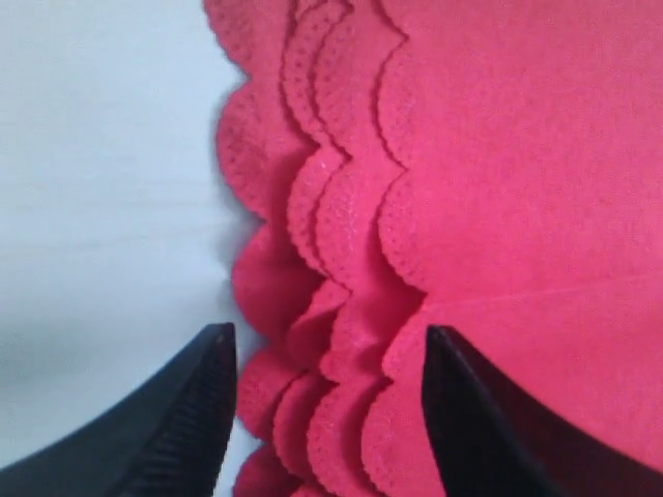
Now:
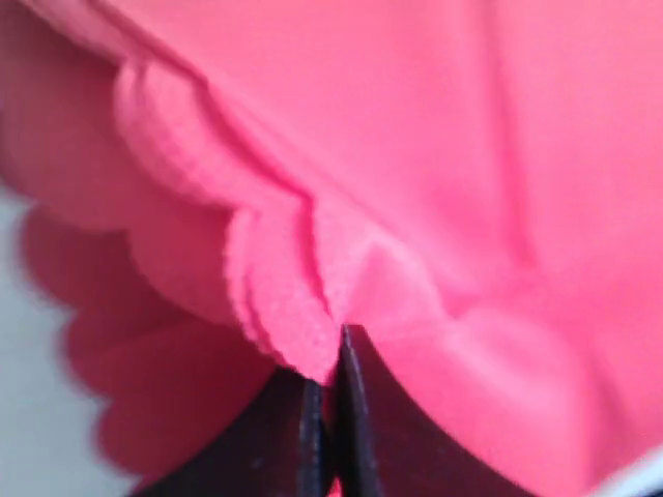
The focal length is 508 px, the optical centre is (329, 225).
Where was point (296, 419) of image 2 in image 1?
on the gripper
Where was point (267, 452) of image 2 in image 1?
on the gripper
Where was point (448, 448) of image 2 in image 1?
on the gripper
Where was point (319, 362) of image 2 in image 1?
moved
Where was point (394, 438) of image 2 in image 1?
on the gripper
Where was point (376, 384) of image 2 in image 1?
on the gripper
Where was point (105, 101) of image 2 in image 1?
out of view
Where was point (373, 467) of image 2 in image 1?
on the gripper
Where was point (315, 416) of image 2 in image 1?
on the gripper
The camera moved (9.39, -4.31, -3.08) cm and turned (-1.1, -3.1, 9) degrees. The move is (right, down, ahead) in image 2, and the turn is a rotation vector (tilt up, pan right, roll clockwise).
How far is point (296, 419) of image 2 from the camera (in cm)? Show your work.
Match in image 1: it moves with the camera, so can't triangulate
Depth ≈ 7.7 cm
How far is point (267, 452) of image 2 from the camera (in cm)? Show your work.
Match in image 1: it moves with the camera, so can't triangulate
Depth ≈ 6.8 cm
